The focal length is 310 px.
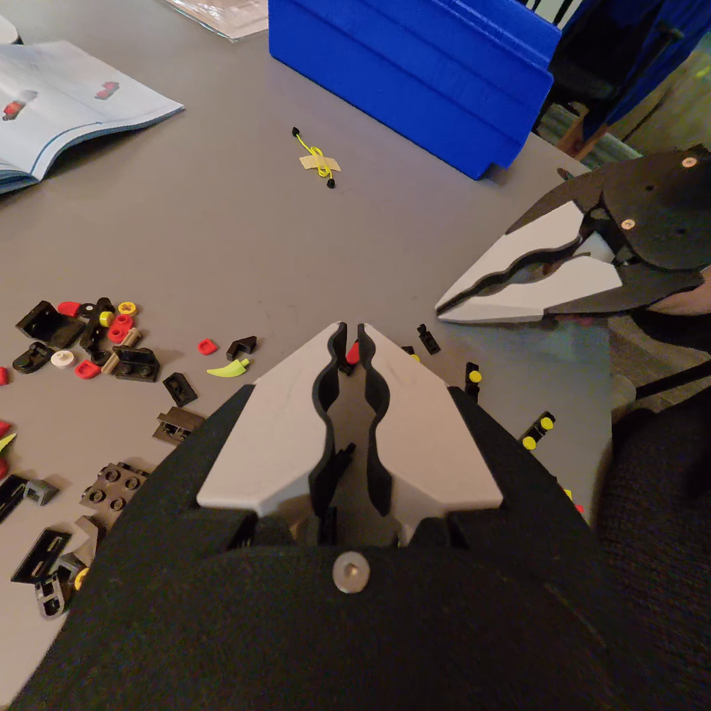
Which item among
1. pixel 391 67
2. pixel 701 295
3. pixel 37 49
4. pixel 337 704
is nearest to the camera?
pixel 337 704

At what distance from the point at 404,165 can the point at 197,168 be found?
199 mm

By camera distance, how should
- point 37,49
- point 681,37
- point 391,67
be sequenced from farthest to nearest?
point 681,37, point 391,67, point 37,49

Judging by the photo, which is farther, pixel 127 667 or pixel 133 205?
pixel 133 205

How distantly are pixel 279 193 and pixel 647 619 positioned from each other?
339 millimetres

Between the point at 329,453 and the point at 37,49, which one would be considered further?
the point at 37,49

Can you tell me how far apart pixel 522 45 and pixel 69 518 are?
2.008ft

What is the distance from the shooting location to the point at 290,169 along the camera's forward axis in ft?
0.868

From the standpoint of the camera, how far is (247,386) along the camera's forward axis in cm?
9.6

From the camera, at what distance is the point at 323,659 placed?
0.041 m

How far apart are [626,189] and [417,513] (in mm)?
221

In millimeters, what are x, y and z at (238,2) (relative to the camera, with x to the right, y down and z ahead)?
(-138, -418, 376)

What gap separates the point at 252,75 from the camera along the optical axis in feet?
1.030

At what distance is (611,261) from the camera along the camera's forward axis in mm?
182

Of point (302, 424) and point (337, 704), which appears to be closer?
point (337, 704)

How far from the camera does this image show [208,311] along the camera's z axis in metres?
0.180

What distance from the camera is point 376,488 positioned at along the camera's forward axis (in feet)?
0.263

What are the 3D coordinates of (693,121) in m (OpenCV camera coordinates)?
(3.109, -2.155, 2.890)

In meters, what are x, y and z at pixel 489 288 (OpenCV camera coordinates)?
(0.099, -0.050, 0.233)

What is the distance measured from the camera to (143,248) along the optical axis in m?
0.187

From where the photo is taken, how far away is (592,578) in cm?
5.3

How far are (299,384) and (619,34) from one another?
8.502 feet

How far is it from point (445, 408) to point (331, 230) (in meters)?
0.197
